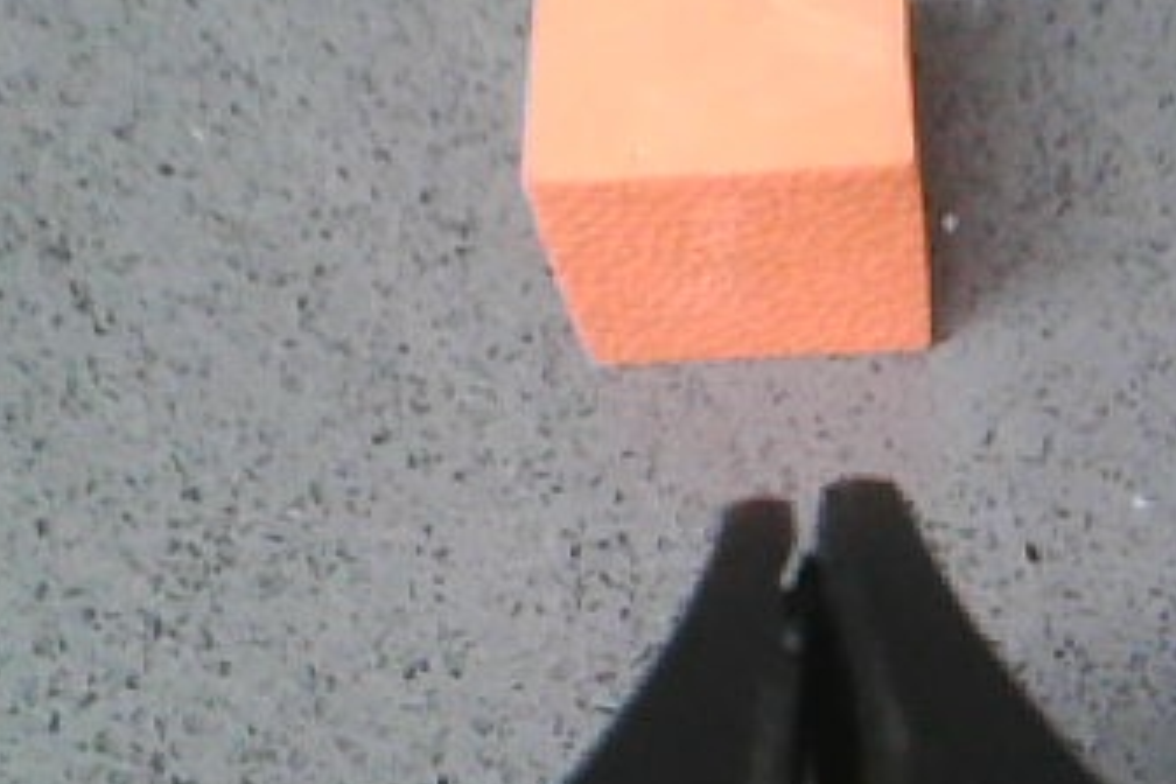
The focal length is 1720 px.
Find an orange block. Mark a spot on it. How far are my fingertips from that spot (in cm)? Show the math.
Where the fingertips would meet: at (851, 625), depth ≈ 11.7 cm
Orange block: at (722, 159), depth ≈ 25.1 cm
Forward = object depth − fingertip depth = 25.1 − 11.7 = 13.4 cm
Right of the fingertips ≈ -1.5 cm
Down from the fingertips ≈ -3.1 cm
Total distance = √(forward² + right² + down²) = √(13.4² + (-1.5)² + (-3.1)²) = 13.8 cm
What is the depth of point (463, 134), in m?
0.332
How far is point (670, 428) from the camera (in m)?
0.293
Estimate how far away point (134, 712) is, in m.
0.272
